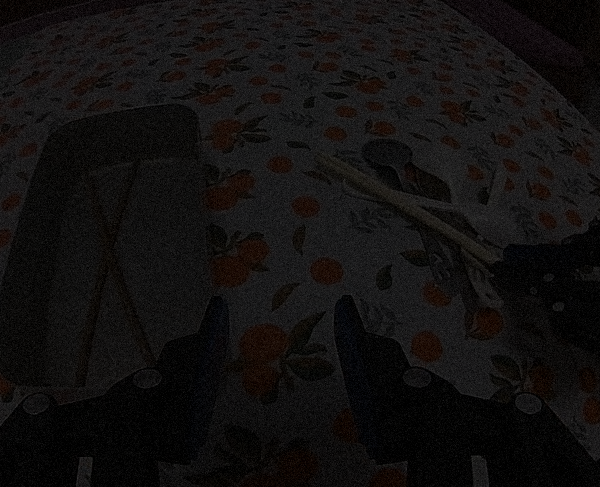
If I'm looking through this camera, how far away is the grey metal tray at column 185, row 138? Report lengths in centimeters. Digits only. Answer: 28.3
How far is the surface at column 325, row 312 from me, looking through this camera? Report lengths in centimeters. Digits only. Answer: 23.0
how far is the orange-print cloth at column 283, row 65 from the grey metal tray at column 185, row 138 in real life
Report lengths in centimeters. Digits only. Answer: 19.5
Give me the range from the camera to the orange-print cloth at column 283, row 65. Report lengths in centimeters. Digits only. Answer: 41.2
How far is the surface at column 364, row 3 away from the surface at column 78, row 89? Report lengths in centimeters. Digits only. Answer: 51.9
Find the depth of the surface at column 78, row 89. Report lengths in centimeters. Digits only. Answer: 37.0
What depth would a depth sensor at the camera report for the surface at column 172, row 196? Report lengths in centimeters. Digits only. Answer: 27.5
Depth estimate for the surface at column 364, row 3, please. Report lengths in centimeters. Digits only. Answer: 59.2
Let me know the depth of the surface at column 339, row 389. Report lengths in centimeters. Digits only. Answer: 20.2
